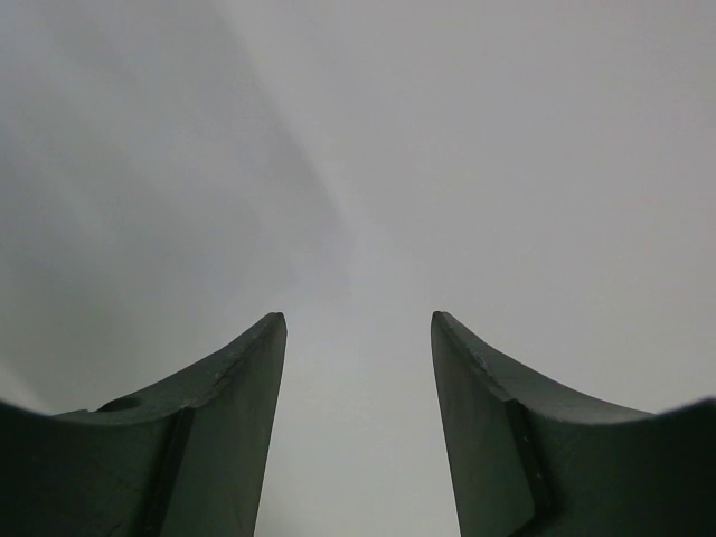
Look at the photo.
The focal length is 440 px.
Need the farther of the spot at pixel <384, 330> and the spot at pixel <94, 103> from the camera.
Answer: the spot at pixel <384, 330>
whether the spot at pixel <78, 242> is farther from the viewer than the spot at pixel <700, 160>
Reply YES or NO.
Answer: NO
How much distance separates the camera from the spot at pixel <616, 283>? [inches]
Answer: roughly 10.6 in
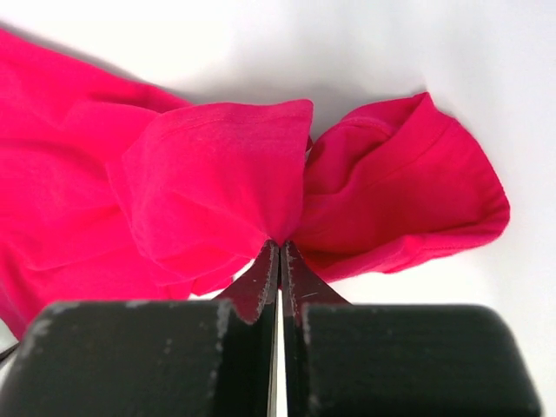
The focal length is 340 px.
Need the farther of the spot at pixel <458, 38> and the spot at pixel <26, 211> from the camera.
Answer: the spot at pixel <26, 211>
whether the spot at pixel <66, 340> is farther from the viewer than the spot at pixel <395, 91>
Reply YES or NO.
Answer: NO
How much distance separates the camera from the spot at pixel <422, 17>? [inches]
Answer: roughly 7.3 in
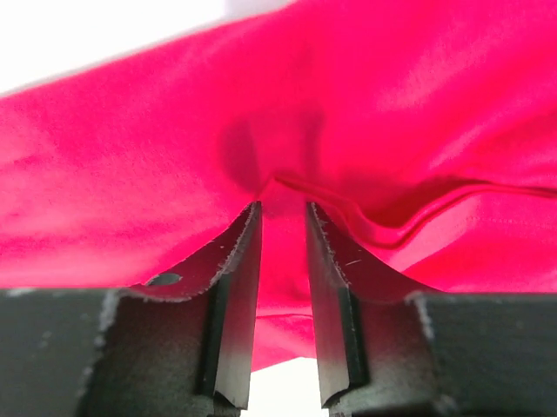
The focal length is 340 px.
Need the farther of the spot at pixel <521, 358> and the spot at pixel <508, 119> from the camera.
Answer: the spot at pixel <508, 119>
How much distance separates the camera from the spot at pixel <407, 238>? [inches]
Answer: roughly 6.2 in
